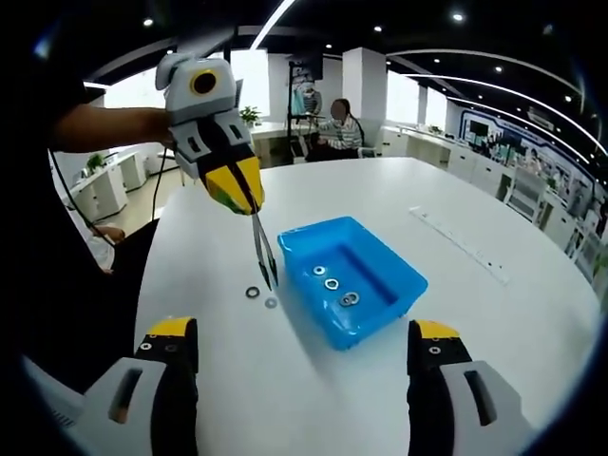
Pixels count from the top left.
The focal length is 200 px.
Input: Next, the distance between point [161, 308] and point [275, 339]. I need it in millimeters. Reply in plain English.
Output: 168 mm or so.
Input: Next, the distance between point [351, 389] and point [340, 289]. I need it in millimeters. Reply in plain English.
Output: 133 mm or so.
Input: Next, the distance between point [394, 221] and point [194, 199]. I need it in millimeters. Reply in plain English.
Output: 513 mm or so.
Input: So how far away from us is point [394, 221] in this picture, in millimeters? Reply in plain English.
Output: Looks like 397 mm.
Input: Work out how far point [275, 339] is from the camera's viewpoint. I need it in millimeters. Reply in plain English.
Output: The depth is 196 mm.
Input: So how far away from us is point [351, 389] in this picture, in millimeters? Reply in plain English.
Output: That's 146 mm.
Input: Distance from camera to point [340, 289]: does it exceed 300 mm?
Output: no
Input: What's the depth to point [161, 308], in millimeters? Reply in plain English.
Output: It's 213 mm away.
